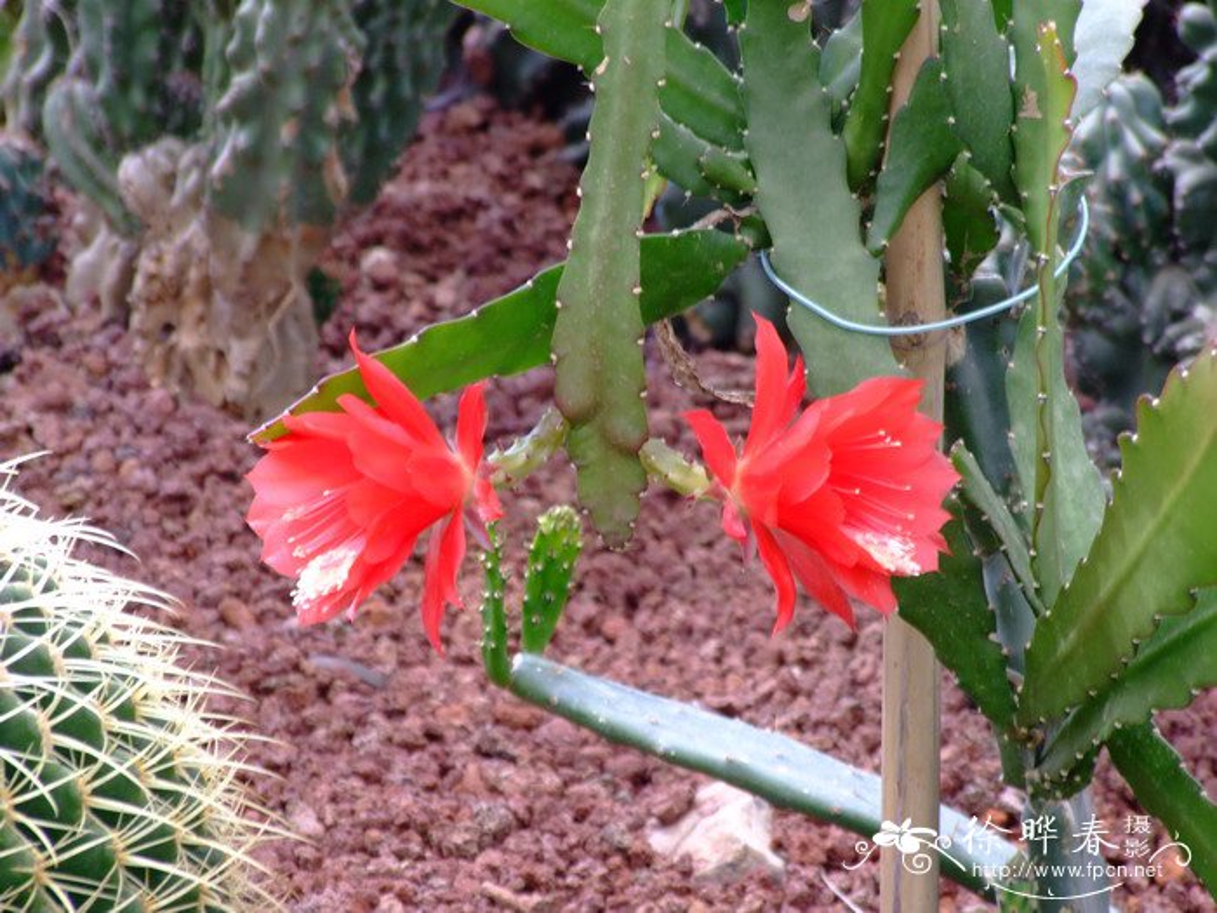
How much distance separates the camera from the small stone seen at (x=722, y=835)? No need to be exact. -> Approx. 141 cm
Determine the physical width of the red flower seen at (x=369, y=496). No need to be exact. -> Approx. 10 cm
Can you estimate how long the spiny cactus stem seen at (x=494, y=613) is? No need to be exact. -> Approx. 8 cm
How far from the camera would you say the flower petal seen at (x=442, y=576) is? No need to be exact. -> Approx. 93 cm
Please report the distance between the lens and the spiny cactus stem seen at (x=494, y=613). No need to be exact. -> Approx. 123 cm
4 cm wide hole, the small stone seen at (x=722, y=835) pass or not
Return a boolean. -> False
